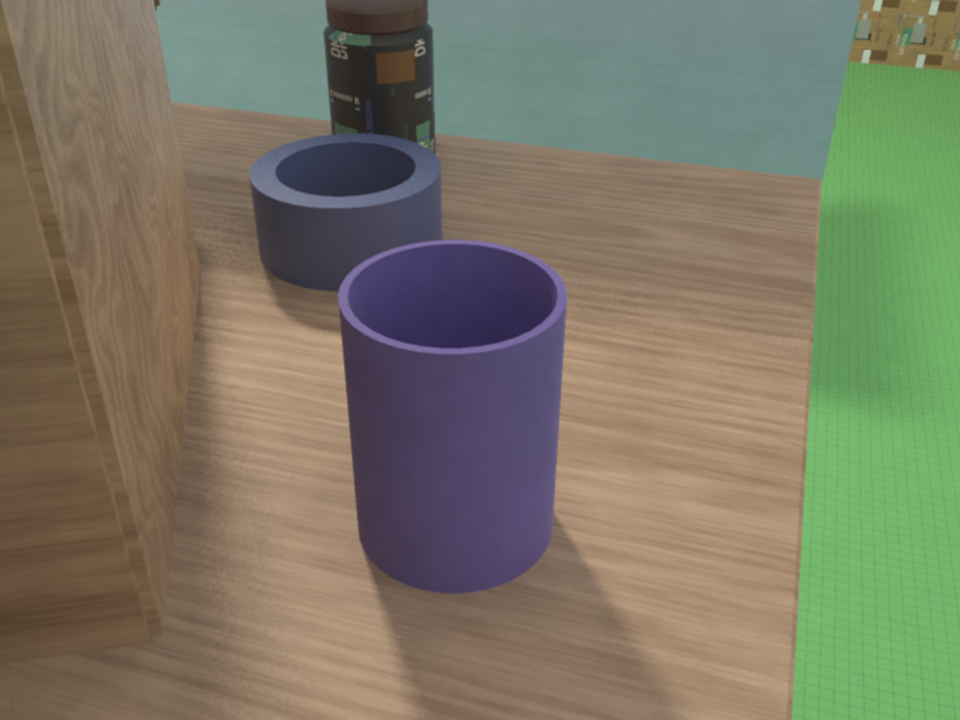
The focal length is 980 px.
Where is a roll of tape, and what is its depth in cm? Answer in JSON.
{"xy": [342, 226], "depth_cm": 49.8}
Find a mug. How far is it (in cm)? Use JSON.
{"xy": [453, 410], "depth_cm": 29.9}
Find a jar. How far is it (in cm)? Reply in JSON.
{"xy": [381, 69], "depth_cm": 59.6}
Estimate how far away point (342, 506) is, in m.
0.380
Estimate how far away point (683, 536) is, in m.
0.367
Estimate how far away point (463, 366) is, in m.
0.290
